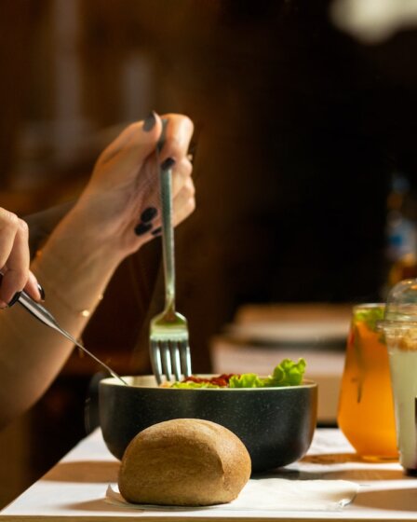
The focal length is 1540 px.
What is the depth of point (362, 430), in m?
1.134
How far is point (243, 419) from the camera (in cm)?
104.3
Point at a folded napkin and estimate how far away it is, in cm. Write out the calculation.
Position in the image: (272, 497)
Edge pixels: (108, 501), (356, 493)
Span in the image = √((356 - 108)² + (501 - 493)²) = 248 px
Real span ≈ 15.5 cm
Distance = focal length × real span / span in the image = 1540 × 15.5 / 248 = 96.2 cm
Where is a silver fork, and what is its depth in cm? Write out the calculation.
Position in the image: (168, 320)
Edge pixels: (165, 122), (170, 379)
Span in the image = √((170 - 165)² + (379 - 122)²) = 257 px
Real span ≈ 19.5 cm
Distance = focal length × real span / span in the image = 1540 × 19.5 / 257 = 116.8 cm
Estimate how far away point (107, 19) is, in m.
1.680
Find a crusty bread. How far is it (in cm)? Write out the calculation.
Position in the image: (184, 464)
Edge pixels: (120, 469), (249, 460)
Span in the image = √((249 - 120)² + (469 - 460)²) = 129 px
Real span ≈ 7.9 cm
Distance = focal length × real span / span in the image = 1540 × 7.9 / 129 = 94.3 cm
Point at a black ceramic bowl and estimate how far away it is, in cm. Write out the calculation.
Position in the image: (227, 407)
Edge pixels: (100, 405), (315, 424)
Span in the image = √((315 - 100)² + (424 - 405)²) = 216 px
Real span ≈ 14.7 cm
Distance = focal length × real span / span in the image = 1540 × 14.7 / 216 = 104.8 cm
